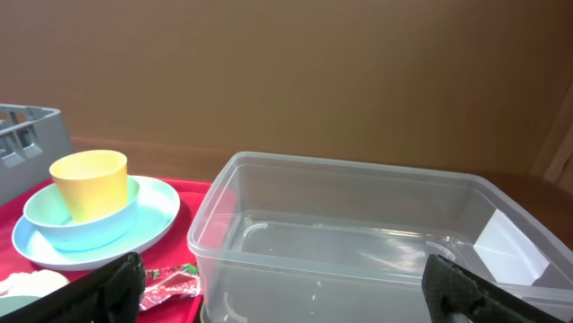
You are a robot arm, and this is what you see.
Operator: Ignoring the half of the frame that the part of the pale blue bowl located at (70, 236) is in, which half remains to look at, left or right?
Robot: right
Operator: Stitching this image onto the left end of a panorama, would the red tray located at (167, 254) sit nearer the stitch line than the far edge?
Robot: no
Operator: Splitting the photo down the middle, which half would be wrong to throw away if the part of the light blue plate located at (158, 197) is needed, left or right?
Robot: left
